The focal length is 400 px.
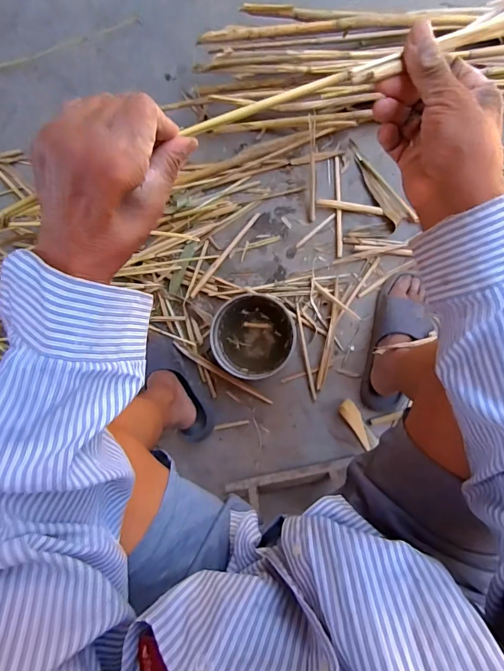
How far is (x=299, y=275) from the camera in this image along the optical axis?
0.821m

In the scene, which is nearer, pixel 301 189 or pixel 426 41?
pixel 426 41

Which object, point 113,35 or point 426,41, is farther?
point 113,35

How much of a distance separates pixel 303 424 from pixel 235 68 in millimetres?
689

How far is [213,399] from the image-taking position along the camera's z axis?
84.1cm

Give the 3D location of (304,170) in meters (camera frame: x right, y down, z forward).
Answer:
(0.105, -0.332, 0.809)

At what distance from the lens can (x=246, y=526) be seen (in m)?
0.449

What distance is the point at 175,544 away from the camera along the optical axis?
1.408 feet

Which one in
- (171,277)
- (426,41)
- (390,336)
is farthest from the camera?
(171,277)

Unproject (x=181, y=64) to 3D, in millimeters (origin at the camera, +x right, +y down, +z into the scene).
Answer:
(-145, -563, 835)

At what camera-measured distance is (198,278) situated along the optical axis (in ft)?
2.705

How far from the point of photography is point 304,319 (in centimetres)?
81.3

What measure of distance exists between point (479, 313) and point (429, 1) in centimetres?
83.6

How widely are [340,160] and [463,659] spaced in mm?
797

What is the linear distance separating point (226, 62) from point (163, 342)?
52.7 centimetres

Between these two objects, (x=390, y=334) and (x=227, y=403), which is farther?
(x=227, y=403)

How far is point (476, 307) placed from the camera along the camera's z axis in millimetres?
292

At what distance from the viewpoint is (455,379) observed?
31.5 centimetres

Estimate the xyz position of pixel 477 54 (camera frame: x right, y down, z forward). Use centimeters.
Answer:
(41.8, -52.1, 74.5)

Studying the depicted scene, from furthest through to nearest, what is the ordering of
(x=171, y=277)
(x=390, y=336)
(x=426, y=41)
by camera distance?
(x=171, y=277)
(x=390, y=336)
(x=426, y=41)

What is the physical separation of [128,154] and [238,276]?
606mm

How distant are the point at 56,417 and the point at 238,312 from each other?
553mm

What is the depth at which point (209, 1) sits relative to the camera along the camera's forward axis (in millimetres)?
823
